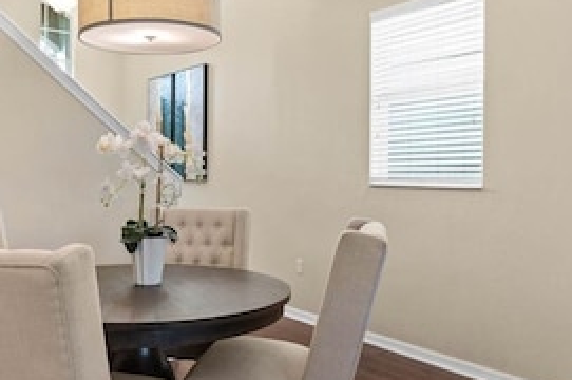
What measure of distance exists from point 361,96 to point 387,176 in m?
0.62

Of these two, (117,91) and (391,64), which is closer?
(391,64)

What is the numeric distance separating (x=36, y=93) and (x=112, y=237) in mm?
956

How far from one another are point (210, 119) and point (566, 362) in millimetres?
3829

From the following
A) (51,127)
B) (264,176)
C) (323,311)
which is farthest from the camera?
(264,176)

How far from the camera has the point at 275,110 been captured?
5.20 metres

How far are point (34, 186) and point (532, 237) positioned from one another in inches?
110

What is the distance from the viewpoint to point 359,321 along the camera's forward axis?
2030 millimetres

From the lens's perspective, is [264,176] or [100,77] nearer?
[264,176]

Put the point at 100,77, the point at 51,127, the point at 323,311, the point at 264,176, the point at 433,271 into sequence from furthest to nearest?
the point at 100,77, the point at 264,176, the point at 433,271, the point at 51,127, the point at 323,311

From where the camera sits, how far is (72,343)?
1398 mm

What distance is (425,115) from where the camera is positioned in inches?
160

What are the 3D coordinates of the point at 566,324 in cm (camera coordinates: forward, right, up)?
(334, 147, -70)

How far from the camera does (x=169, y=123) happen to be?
21.5 ft

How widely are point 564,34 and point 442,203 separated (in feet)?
4.00

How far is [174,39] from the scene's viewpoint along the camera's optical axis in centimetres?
261

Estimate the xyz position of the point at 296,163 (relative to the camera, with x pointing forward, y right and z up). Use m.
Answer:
(5.00, 0.07, 0.23)

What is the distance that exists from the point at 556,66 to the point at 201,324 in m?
2.50

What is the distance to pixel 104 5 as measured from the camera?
89.1 inches

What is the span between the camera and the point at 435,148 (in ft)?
13.1

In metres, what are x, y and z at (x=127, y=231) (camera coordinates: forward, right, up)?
(2.40, -0.65, -0.16)

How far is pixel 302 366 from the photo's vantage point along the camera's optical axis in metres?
2.33
